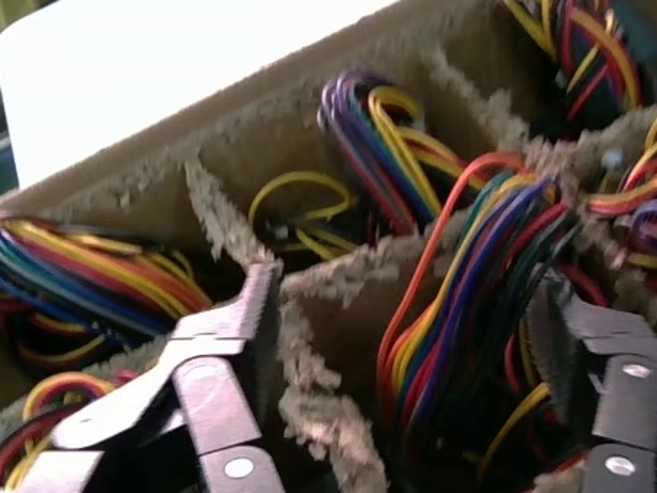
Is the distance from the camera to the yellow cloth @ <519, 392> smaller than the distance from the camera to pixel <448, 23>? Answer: No yellow cloth in this image.
